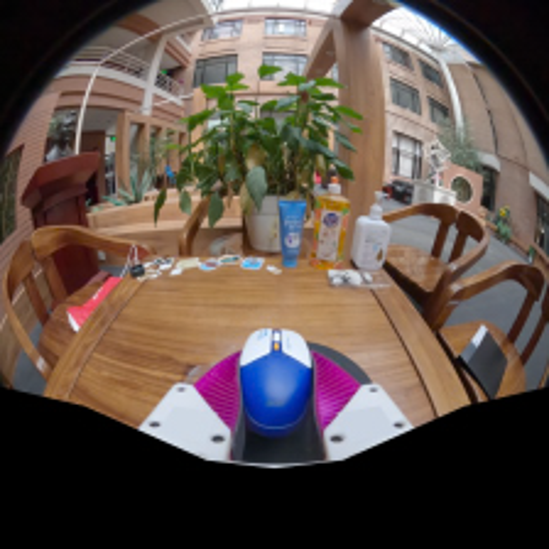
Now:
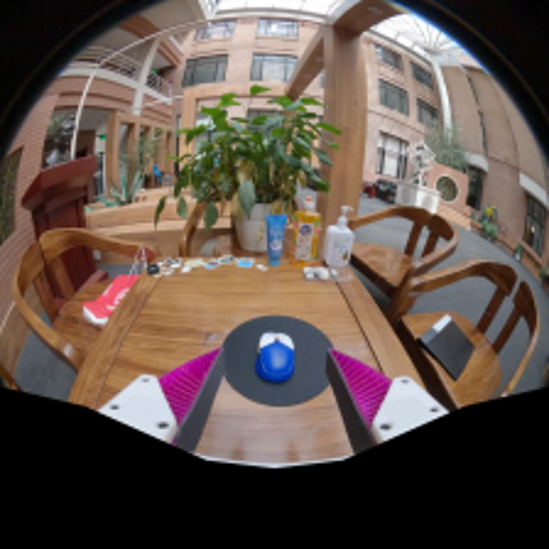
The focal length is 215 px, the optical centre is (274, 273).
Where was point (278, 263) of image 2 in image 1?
[294, 264]
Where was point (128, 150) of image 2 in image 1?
[139, 151]
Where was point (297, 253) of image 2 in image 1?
[320, 251]
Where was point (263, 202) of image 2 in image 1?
[276, 193]
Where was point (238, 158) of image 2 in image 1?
[247, 142]
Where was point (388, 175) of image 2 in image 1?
[403, 175]
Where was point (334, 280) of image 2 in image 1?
[368, 287]
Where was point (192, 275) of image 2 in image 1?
[182, 279]
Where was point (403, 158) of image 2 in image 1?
[417, 158]
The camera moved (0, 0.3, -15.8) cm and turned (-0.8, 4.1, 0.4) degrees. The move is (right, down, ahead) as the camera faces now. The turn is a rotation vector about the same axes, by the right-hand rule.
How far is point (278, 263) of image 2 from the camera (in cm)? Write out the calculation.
Match in image 1: (294, 264)
Lens distortion: small
Corrected for the turn = (294, 264) rotated by (0.8, -4.1, -0.4) degrees = (278, 261)
Shift in y = 261 - 263 = -2 px, too small to triangulate
Estimated depth: about 69.0 cm
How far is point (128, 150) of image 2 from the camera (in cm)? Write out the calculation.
Match in image 1: (139, 151)
Lens distortion: too large to triangulate
Estimated depth: about 431.4 cm
